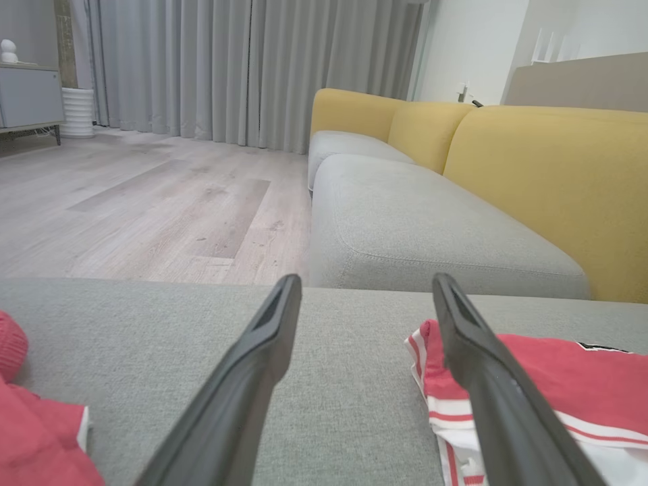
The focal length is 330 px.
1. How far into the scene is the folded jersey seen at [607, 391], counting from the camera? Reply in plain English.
The camera sees the folded jersey seen at [607, 391] at a depth of 200mm.
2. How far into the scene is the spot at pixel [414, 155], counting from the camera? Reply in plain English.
The camera sees the spot at pixel [414, 155] at a depth of 1933mm.
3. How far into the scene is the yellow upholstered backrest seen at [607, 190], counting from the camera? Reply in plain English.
The camera sees the yellow upholstered backrest seen at [607, 190] at a depth of 650mm.
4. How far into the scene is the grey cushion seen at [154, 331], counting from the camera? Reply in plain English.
The camera sees the grey cushion seen at [154, 331] at a depth of 275mm.
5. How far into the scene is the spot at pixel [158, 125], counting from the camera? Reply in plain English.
The camera sees the spot at pixel [158, 125] at a depth of 3407mm.
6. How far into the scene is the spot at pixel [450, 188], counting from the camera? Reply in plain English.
The camera sees the spot at pixel [450, 188] at a depth of 1092mm.
